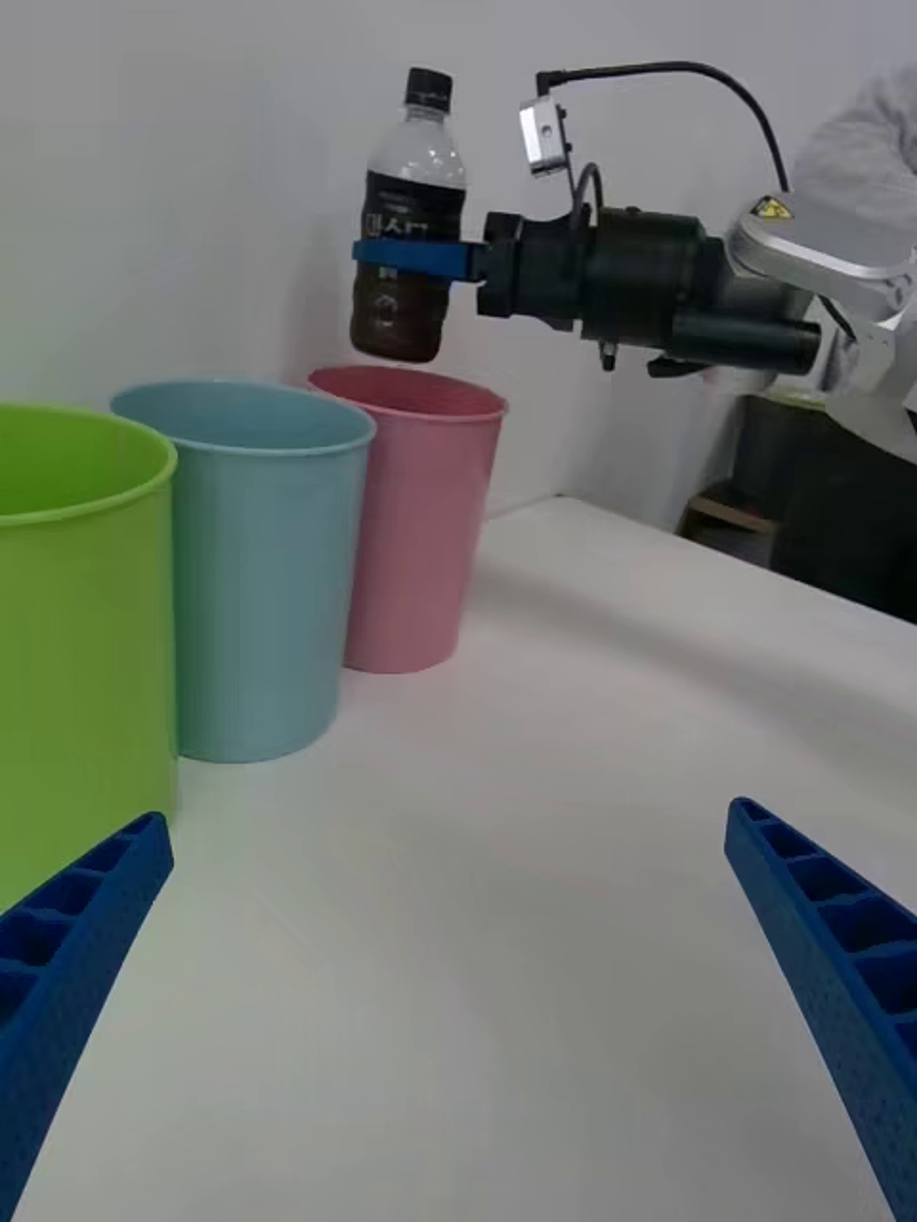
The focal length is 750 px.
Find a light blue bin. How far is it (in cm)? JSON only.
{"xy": [251, 564], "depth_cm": 39.6}
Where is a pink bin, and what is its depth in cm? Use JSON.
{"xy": [423, 518], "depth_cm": 52.0}
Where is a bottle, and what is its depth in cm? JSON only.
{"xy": [405, 220], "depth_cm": 45.9}
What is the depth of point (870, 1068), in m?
0.10
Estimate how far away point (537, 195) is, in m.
0.77
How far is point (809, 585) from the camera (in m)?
1.06
